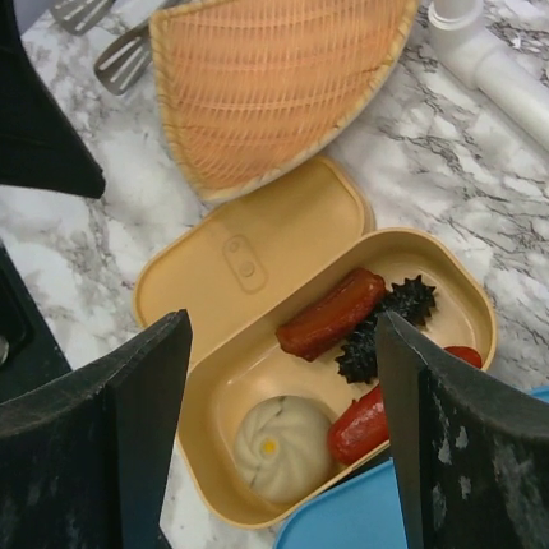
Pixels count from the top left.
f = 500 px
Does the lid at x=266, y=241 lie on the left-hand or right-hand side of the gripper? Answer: left
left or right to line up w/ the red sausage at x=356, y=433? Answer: right
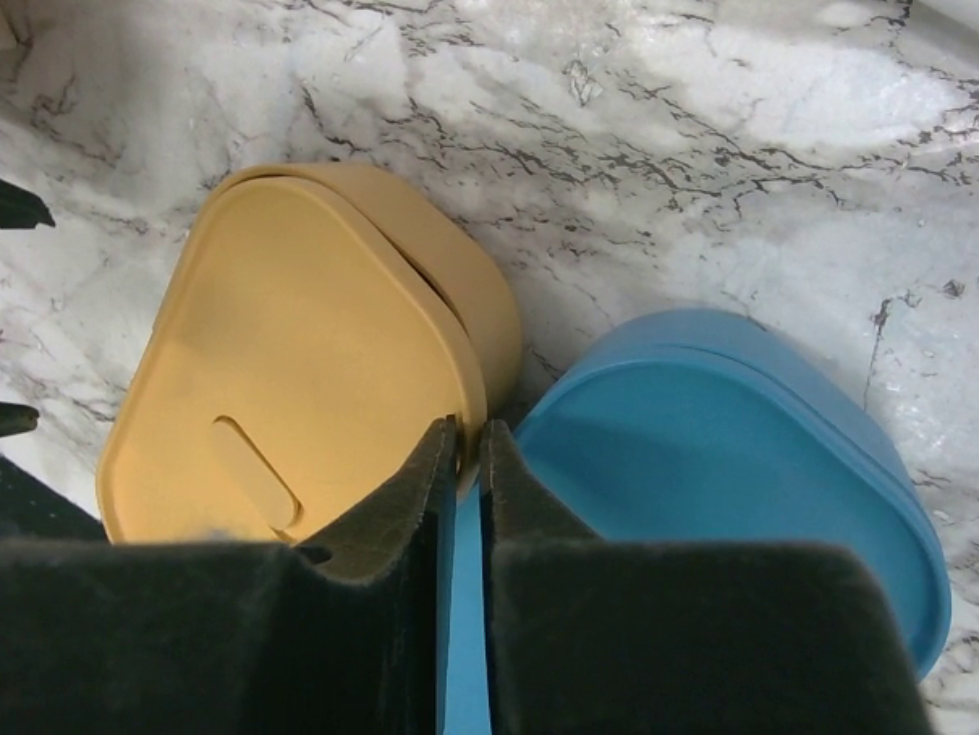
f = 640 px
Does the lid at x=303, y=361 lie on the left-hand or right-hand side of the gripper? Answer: left
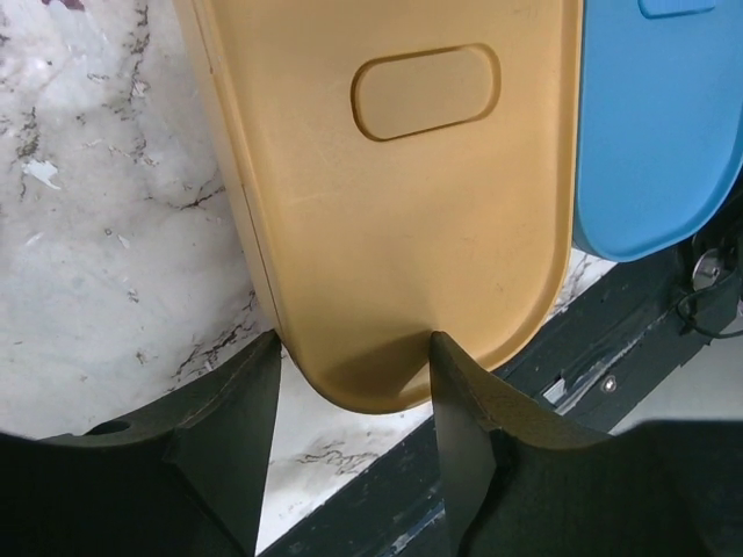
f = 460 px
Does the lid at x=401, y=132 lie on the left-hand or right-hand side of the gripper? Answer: right
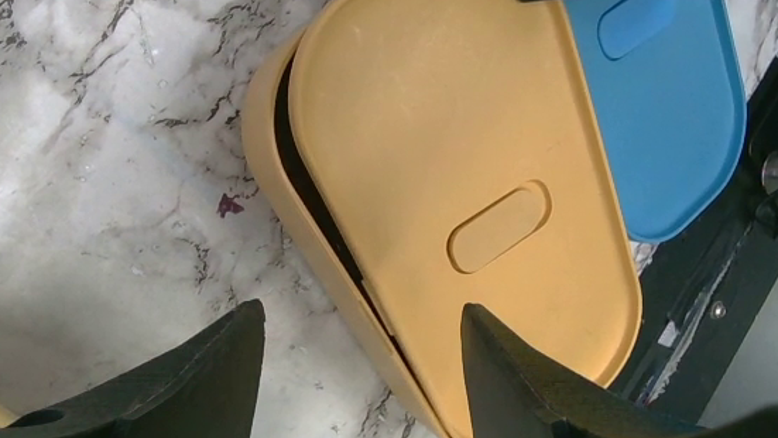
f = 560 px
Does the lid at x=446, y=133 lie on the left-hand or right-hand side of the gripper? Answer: right
